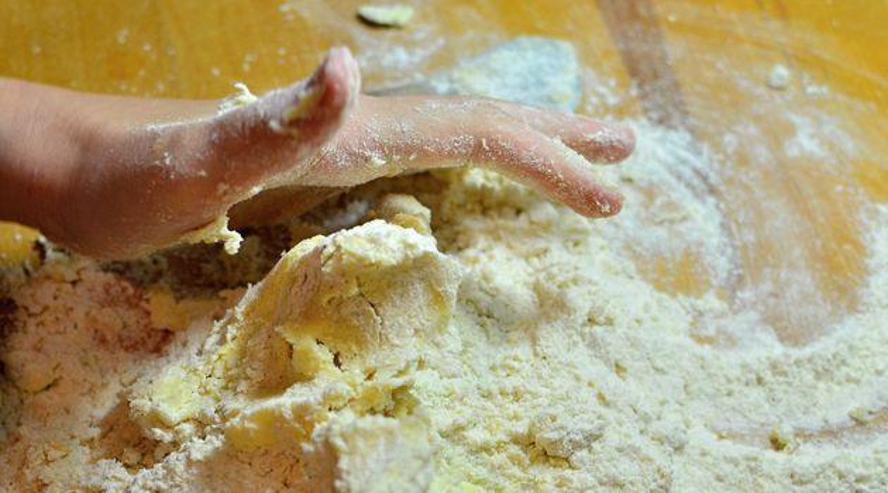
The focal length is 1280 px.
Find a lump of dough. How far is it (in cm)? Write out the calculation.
Location: (313, 337)
Edges: (158, 438), (446, 255)
Size in the image = √((446 - 158)² + (438 - 255)²) = 341 px
Real size ≈ 12.0 cm
Distance from the camera = focal length · real size / size in the image = 1280 · 12.0 / 341 = 45.0 cm
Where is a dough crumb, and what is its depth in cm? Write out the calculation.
Location: (216, 235)
Edges: (186, 234), (243, 238)
Size in the image = √((243 - 186)² + (238 - 234)²) = 57 px
Real size ≈ 2.1 cm
Distance from the camera = focal length · real size / size in the image = 1280 · 2.1 / 57 = 47.2 cm
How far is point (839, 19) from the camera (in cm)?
64.8
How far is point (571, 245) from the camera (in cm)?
55.2
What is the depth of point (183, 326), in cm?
51.9
